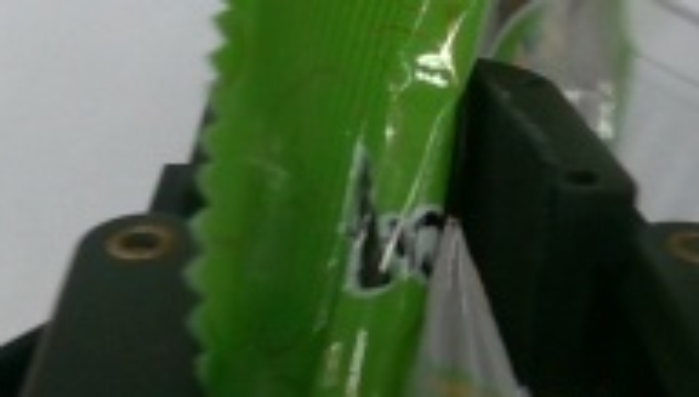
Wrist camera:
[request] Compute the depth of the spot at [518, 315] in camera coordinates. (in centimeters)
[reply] 8.5 centimeters
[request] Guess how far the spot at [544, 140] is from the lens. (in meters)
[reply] 0.085 meters
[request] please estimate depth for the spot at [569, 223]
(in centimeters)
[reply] 7.9 centimeters
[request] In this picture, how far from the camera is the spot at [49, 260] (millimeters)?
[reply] 222 millimeters
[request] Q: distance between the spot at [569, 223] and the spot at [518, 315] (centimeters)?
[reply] 1.2 centimeters
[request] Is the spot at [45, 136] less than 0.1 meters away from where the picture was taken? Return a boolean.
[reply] false
